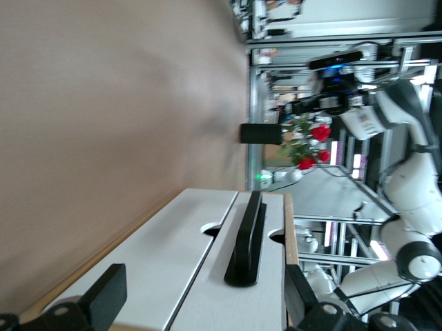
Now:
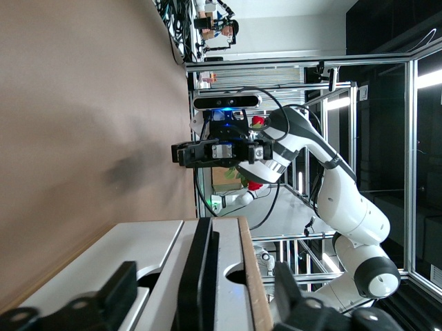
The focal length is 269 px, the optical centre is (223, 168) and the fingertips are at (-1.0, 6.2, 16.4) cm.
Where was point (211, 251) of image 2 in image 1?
[259, 217]
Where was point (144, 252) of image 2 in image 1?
[208, 212]
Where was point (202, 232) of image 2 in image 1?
[254, 202]
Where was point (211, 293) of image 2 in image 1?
[257, 246]
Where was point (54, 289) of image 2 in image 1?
[148, 230]
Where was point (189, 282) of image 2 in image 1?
[244, 234]
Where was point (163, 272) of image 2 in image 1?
[222, 228]
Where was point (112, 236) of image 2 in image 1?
[183, 198]
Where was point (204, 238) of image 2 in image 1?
[255, 206]
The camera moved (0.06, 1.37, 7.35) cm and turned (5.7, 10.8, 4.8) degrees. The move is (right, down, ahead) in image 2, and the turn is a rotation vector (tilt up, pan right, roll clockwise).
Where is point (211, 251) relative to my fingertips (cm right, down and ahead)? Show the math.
Match in image 1: (259, 217)
Lens distortion: small
Corrected for the turn = (259, 217) rotated by (-5.7, -10.8, -4.8) degrees = (213, 244)
Shift in y = 244 - 251 = -7 px, too small to triangulate
Depth by eye ≈ 27.4 cm
Right of the camera = (x - centre x) · depth / focal length = (211 - 223) · 27.4 / 269 = -1.2 cm
Down from the camera = (y - centre y) · depth / focal length = (251 - 168) · 27.4 / 269 = 8.5 cm
From the fingertips = (right, down, depth) - fingertips = (-1.2, 8.5, 27.4) - (-1.0, 6.2, 16.4) = (-0.2, 2.3, 11.0) cm
Is that point where the fingertips would close? no
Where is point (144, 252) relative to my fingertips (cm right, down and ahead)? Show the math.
Match in image 1: (208, 212)
Lens distortion: small
Corrected for the turn = (208, 212) rotated by (-5.7, -10.8, -4.8) degrees = (160, 245)
Shift in x = 160 - 144 = 16 px
Pixels from centre = 160 - 223 = -63 px
Depth = (focal length · move right - pixels from centre · move ahead) / shift = (269 · 0.06 - (-63) · 7.35) / 16 = (16.14 - (-463.05)) / 16 = 479.19 / 16 = 29.9 cm
Right of the camera = (x - centre x) · depth / focal length = (144 - 223) · 29.9 / 269 = -8.8 cm
Down from the camera = (y - centre y) · depth / focal length = (252 - 168) · 29.9 / 269 = 9.3 cm
From the fingertips = (right, down, depth) - fingertips = (-8.8, 9.3, 29.9) - (-1.0, 6.2, 16.4) = (-7.8, 3.1, 13.5) cm
Is that point where the fingertips would close? no
